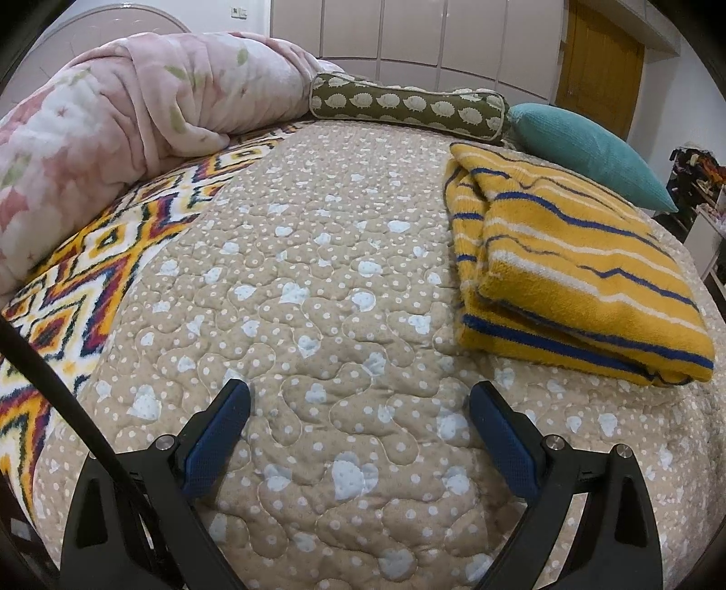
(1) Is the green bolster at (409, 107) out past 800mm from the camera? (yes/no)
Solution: no
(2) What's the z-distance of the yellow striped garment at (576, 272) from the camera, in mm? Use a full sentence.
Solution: The camera sees the yellow striped garment at (576, 272) at a depth of 96mm.
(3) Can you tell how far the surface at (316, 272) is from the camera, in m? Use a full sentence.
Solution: The surface at (316, 272) has a depth from the camera of 0.157m.
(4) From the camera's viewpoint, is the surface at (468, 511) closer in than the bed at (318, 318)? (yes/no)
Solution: yes
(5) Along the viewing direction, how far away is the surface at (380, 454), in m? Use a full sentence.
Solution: The surface at (380, 454) is at a depth of 0.090m.
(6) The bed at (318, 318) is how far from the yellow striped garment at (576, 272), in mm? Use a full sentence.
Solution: The actual distance between the yellow striped garment at (576, 272) and the bed at (318, 318) is close to 124mm.
